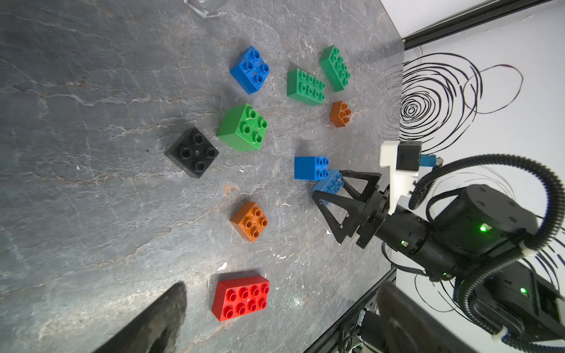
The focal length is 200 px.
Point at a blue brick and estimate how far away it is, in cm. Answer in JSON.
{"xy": [250, 71], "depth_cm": 21.4}
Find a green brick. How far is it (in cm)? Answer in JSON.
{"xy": [242, 130], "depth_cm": 18.6}
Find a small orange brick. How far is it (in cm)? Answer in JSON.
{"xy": [250, 221], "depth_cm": 22.1}
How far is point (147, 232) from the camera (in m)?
0.171
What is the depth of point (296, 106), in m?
0.297
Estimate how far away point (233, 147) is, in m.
0.224
